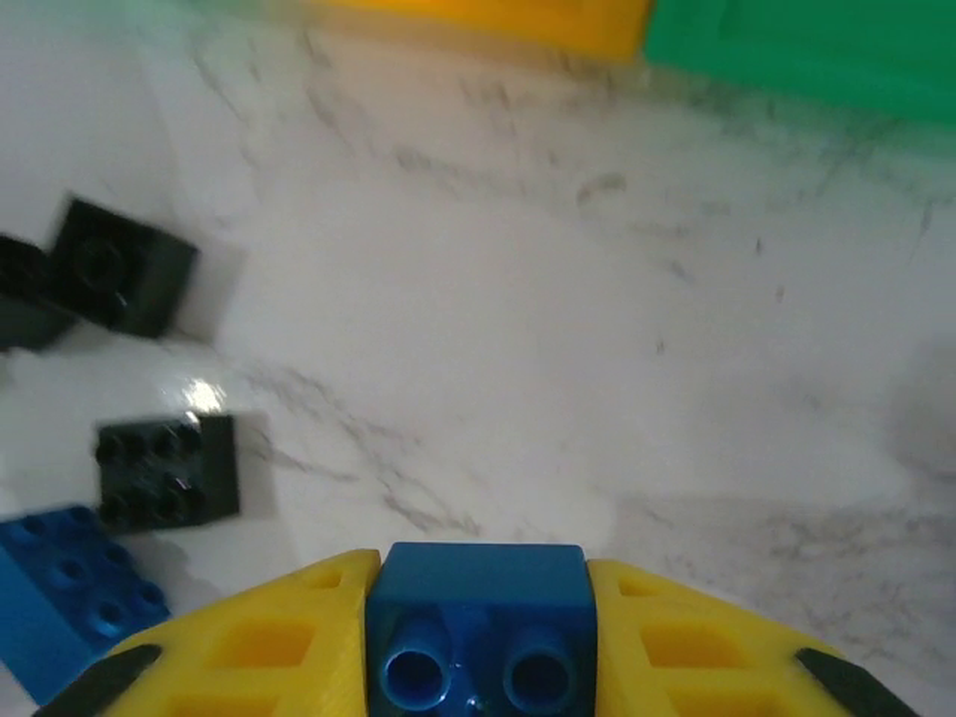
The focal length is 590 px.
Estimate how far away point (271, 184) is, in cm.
18.4
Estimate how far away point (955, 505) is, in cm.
15.8
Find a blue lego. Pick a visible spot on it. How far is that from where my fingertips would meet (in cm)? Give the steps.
Where the fingertips would meet: at (481, 590), depth ~ 9.3 cm
Blue lego: at (475, 628), depth ~ 7.5 cm
Ahead = object depth - fingertip depth = 7.5 - 9.3 = -1.8 cm
Right of the fingertips ~ -0.1 cm
Down from the fingertips ~ -0.2 cm
Distance = sqrt(ahead**2 + right**2 + down**2) = sqrt((-1.8)**2 + (-0.1)**2 + (-0.2)**2) = 1.8 cm
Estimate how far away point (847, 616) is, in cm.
15.8
